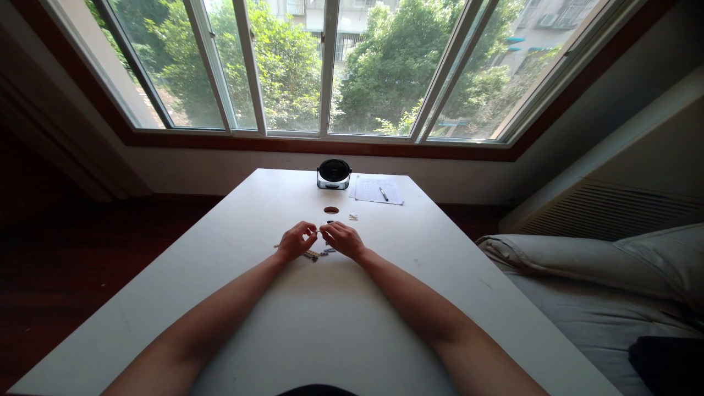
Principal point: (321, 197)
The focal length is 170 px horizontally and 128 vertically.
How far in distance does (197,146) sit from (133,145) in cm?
64.9

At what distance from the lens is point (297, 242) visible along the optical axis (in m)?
0.430

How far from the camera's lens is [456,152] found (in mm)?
1594

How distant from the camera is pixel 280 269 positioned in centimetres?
40.3

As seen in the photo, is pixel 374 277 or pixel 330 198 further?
pixel 330 198

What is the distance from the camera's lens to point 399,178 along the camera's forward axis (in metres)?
0.986

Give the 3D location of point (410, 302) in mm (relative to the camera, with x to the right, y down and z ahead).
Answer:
(170, 266, 326)

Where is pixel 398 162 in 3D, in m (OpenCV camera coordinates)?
(0.795, -0.472, 1.782)

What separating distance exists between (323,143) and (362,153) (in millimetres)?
403

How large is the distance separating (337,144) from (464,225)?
2.353 m

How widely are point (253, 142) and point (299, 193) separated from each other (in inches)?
37.15

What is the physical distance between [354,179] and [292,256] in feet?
2.153

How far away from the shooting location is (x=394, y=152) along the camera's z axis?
5.108 feet

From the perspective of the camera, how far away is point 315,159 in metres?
1.492

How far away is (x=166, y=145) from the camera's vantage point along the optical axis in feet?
5.006

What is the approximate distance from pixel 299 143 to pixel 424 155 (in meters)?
1.212

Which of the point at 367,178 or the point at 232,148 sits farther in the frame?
the point at 232,148

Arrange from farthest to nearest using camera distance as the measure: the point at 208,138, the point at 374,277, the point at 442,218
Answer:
the point at 208,138 > the point at 442,218 > the point at 374,277

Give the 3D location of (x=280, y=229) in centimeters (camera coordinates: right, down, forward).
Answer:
(-13.6, 14.6, 57.5)

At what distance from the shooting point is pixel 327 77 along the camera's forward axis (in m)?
1.018

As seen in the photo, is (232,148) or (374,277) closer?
(374,277)

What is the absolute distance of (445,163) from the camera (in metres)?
1.792

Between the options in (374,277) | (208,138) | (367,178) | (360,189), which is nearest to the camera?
(374,277)
